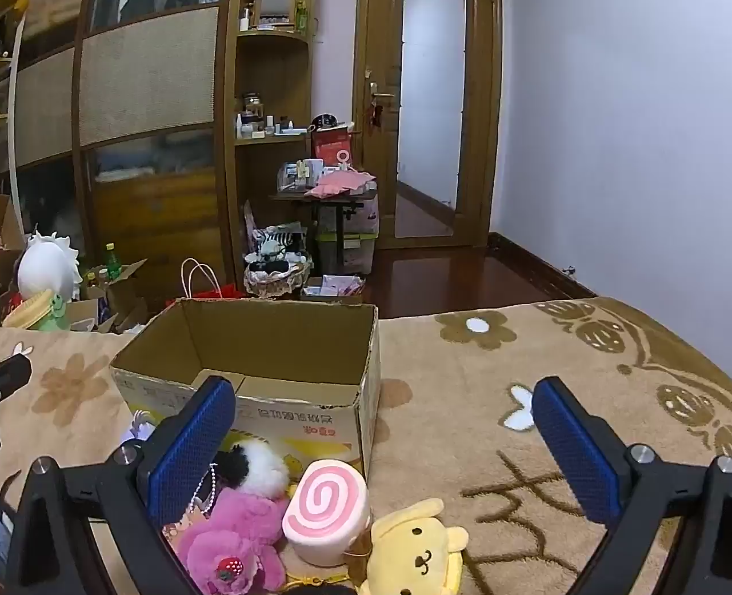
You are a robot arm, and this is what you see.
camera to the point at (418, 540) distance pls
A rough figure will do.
8 inches
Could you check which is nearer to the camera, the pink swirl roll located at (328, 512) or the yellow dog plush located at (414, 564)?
The yellow dog plush
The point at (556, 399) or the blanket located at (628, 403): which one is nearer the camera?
The point at (556, 399)
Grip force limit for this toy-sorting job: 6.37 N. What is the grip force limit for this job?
The grip force limit is 6.37 N.
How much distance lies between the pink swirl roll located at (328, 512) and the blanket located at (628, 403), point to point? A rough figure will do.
14 inches
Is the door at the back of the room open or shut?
The door looks shut.
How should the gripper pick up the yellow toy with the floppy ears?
Close the jaws gently around its body rather than pulling on an ear.
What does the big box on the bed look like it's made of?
It looks like it's made of cardboard.
